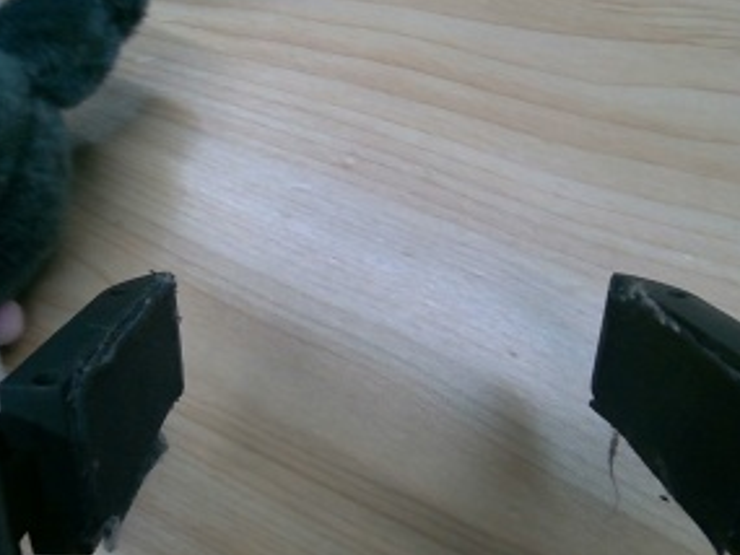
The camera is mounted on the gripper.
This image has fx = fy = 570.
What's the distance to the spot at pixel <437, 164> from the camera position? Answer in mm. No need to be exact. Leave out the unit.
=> 141
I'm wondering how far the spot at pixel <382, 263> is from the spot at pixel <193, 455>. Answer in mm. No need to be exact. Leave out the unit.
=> 58
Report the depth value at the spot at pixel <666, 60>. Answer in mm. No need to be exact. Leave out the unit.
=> 158
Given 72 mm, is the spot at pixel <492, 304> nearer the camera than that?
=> No
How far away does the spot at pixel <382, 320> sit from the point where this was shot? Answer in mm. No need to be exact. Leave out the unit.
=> 124
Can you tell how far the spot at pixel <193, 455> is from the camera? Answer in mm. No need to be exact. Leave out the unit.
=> 111
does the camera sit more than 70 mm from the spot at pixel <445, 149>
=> Yes
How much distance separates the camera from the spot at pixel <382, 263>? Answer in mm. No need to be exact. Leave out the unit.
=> 130
